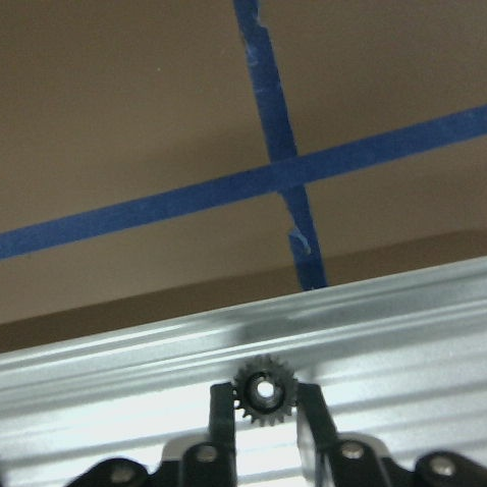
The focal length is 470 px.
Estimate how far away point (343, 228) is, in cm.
16.8
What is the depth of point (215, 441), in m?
0.12
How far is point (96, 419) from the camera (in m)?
0.18
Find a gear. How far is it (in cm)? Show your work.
Position in the image: (265, 384)
Endpoints: (265, 356), (265, 423)
Size in pixels = 423 − 356 = 67 px
Real size ≈ 2.3 cm
Depth = focal length × real size ÷ size in pixels = 470 × 2.3 ÷ 67 = 16.1 cm
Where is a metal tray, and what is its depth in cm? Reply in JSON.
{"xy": [428, 359], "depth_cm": 16.5}
